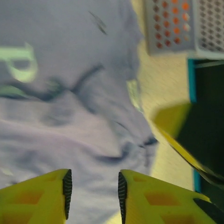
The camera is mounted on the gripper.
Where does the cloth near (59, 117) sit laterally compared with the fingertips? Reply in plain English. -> 1.6 inches left, more or less.
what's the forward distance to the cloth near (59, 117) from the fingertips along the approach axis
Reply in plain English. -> About 4.3 inches, forward only.
